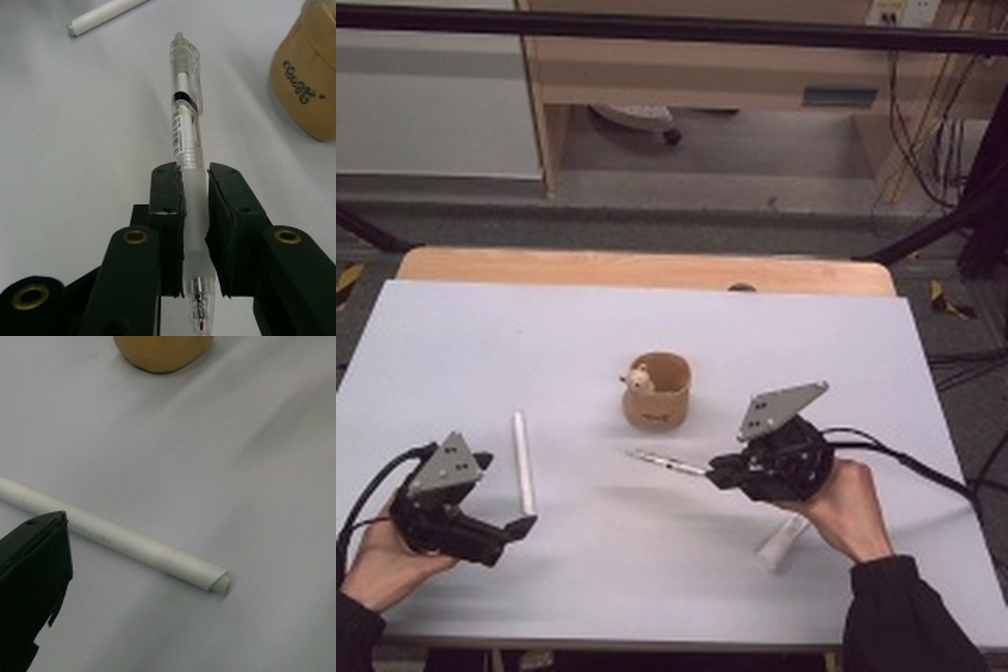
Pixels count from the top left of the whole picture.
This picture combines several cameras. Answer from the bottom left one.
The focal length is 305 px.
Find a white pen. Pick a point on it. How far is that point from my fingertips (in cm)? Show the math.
Where the fingertips would meet: pixel (202, 524), depth ≈ 11.4 cm
White pen: pixel (111, 538), depth ≈ 15.4 cm
Ahead = object depth - fingertip depth = 15.4 - 11.4 = 4.0 cm
Right of the fingertips ≈ -4.3 cm
Down from the fingertips ≈ 1.0 cm
Distance = √(ahead² + right² + down²) = √(4.0² + (-4.3)² + 1.0²) = 6.0 cm
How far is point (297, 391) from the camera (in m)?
0.226
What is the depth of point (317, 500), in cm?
17.4
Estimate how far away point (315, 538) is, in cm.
16.1
